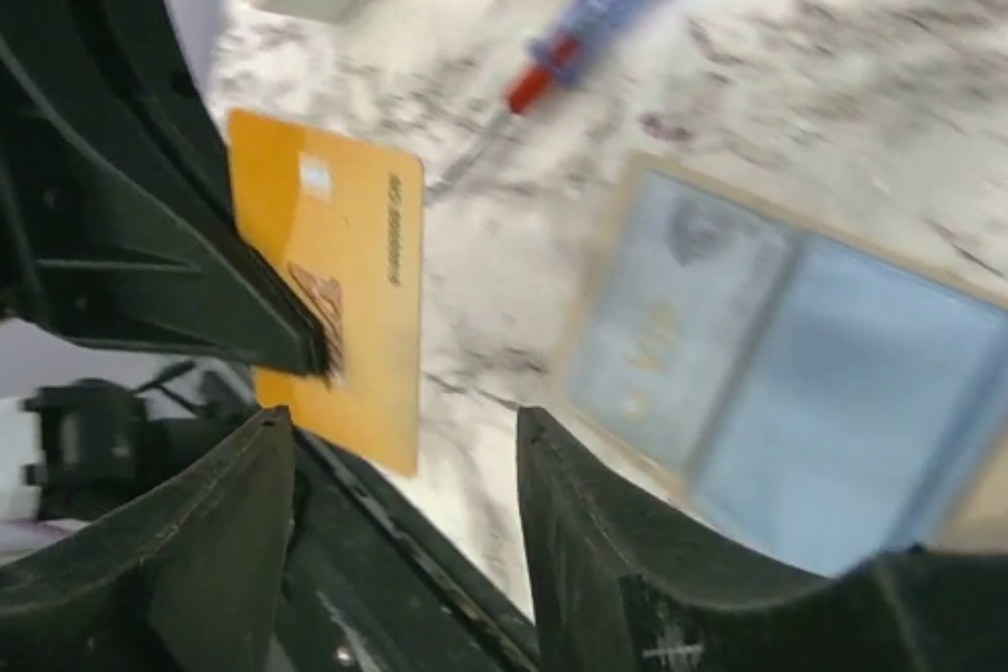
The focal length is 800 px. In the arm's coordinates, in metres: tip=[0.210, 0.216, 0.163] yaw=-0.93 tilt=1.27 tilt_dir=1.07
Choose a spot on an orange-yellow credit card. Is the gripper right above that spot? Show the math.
Orange-yellow credit card: pixel (326, 202)
Spot straight below the gripper: (807, 432)
Gap right in the image ≈ -0.022 m
Gap up in the image ≈ 0.049 m
Image right, in the arm's axes = (cos(yaw), sin(yaw)) = (cos(-0.93), sin(-0.93)) = (0.598, -0.802)
Image up, in the arm's axes = (-sin(yaw), cos(yaw)) = (0.802, 0.598)
Move = gap right × image right + gap up × image up = -0.022 × (0.598, -0.802) + 0.049 × (0.802, 0.598) = (0.026, 0.047) m
Target = tip + move = (0.210, 0.216) + (0.026, 0.047) = (0.236, 0.263) m
Distance to move = √(0.026² + 0.047²) = 0.054 m
Lined up (within 0.02 m)? 0.054 ≥ 0.02, so no
